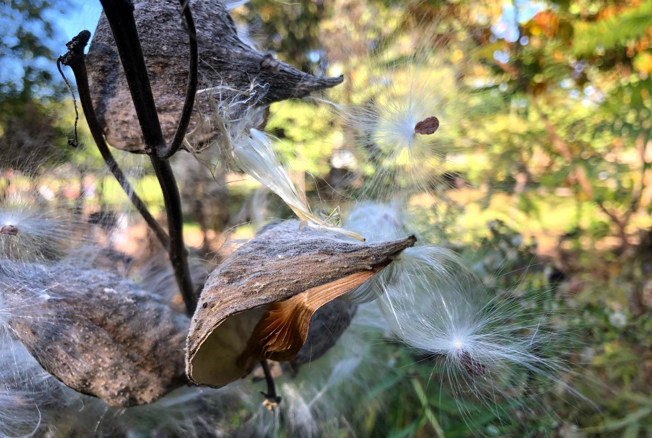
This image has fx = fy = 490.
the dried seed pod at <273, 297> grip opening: 3.0cm
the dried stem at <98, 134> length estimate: 6.6cm
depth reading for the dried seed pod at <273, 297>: 12.3cm
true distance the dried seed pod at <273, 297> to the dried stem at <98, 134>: 7.6cm
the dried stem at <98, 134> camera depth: 14.8cm
